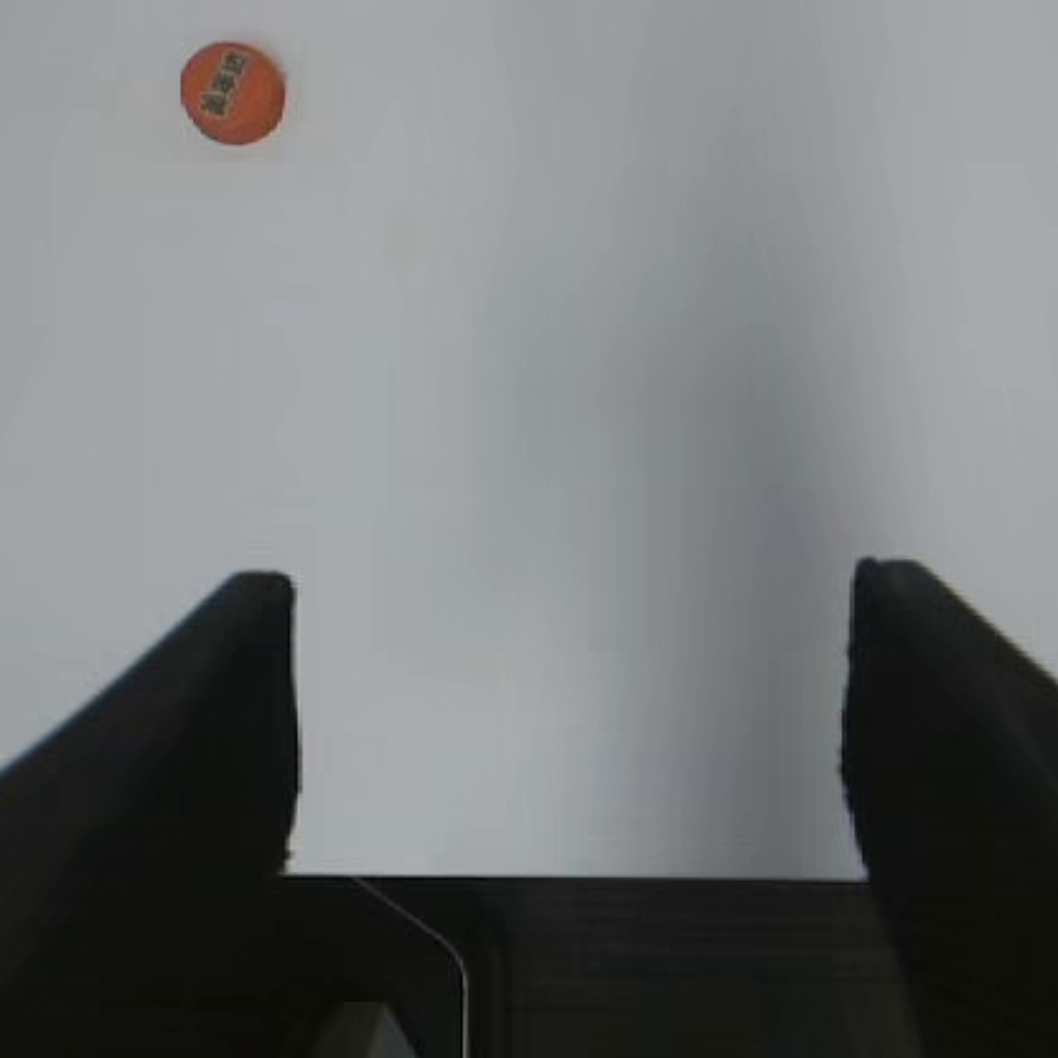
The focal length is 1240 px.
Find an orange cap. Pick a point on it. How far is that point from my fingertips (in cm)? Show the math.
Where the fingertips would meet: pixel (581, 662), depth ≈ 12.1 cm
Orange cap: pixel (235, 92), depth ≈ 37.6 cm
Forward = object depth - fingertip depth = 37.6 - 12.1 = 25.5 cm
Right of the fingertips ≈ -10.6 cm
Down from the fingertips ≈ -11.8 cm
Distance = sqrt(forward^2 + right^2 + down^2) = sqrt(25.5^2 + (-10.6)^2 + (-11.8)^2) = 30.0 cm
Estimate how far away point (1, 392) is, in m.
0.378
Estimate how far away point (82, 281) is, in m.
0.384
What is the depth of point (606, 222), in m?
0.391
